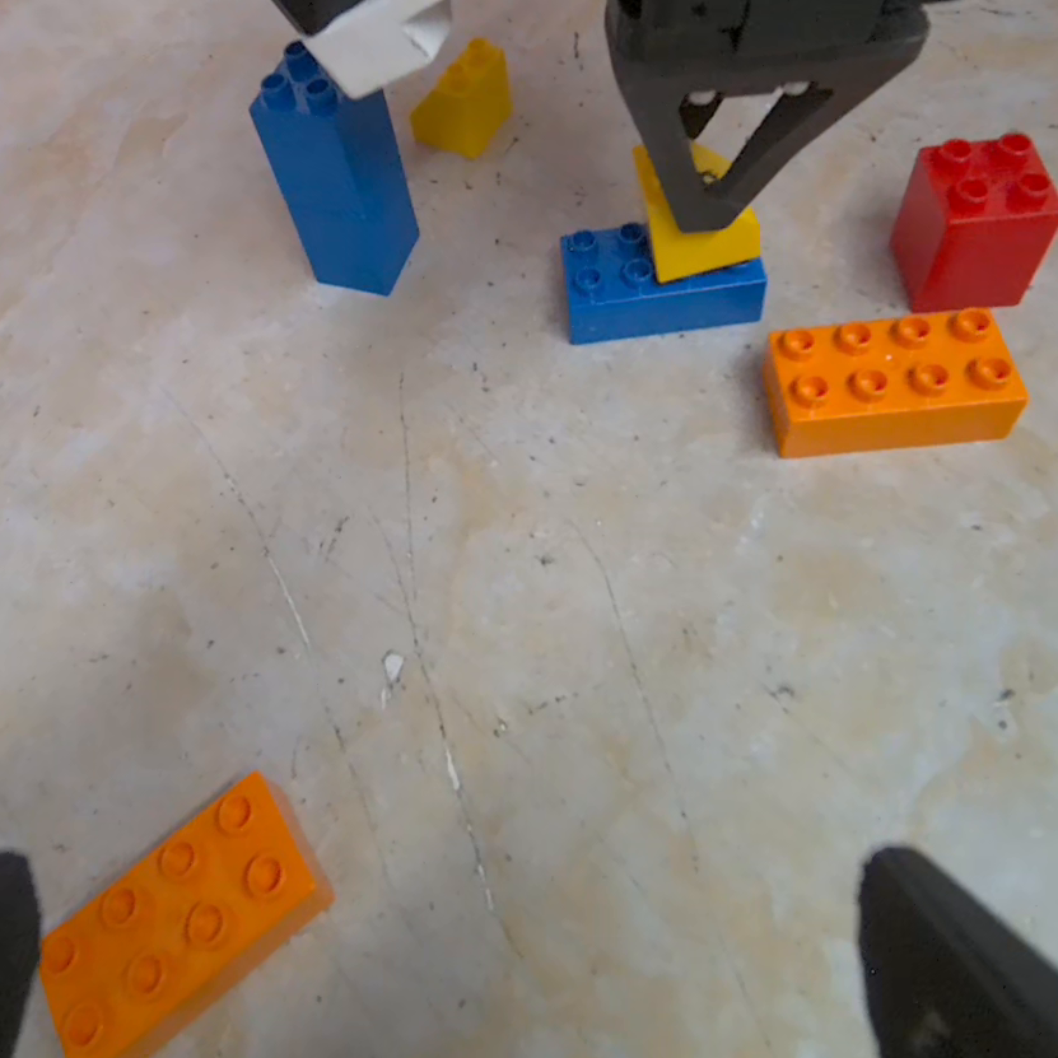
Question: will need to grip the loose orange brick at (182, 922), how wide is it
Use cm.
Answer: 3.3

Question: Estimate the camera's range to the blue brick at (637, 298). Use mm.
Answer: 277

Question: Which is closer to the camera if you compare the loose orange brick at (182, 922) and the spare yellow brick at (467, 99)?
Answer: loose orange brick

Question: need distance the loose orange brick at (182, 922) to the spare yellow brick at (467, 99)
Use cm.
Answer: 27.4

